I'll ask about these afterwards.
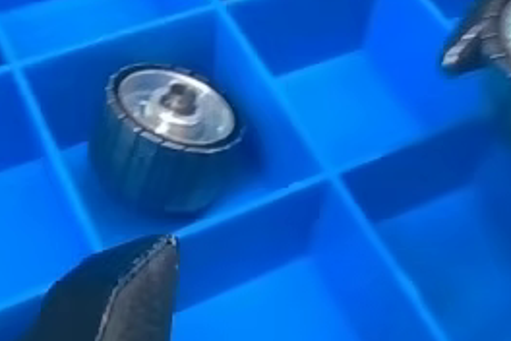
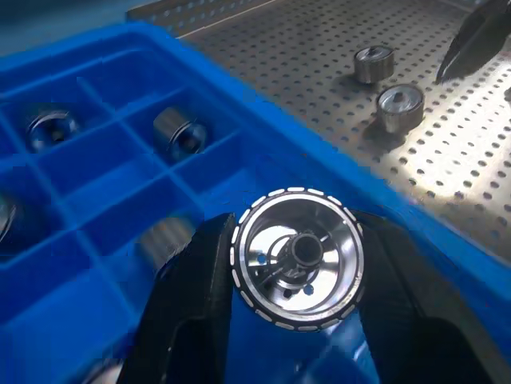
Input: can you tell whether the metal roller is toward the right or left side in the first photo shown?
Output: left
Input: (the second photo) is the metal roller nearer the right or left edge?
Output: right
